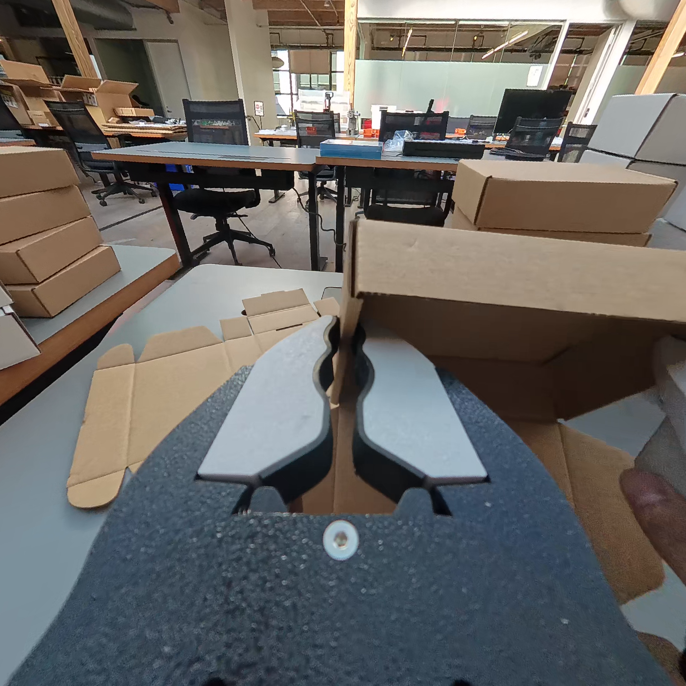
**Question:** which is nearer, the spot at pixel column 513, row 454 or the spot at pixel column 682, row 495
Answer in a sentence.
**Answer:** The spot at pixel column 513, row 454 is nearer the lens.

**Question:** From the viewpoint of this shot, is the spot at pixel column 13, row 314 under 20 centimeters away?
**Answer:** no

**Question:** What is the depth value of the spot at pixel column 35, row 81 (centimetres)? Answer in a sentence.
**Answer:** The spot at pixel column 35, row 81 sits about 334.5 centimeters away.

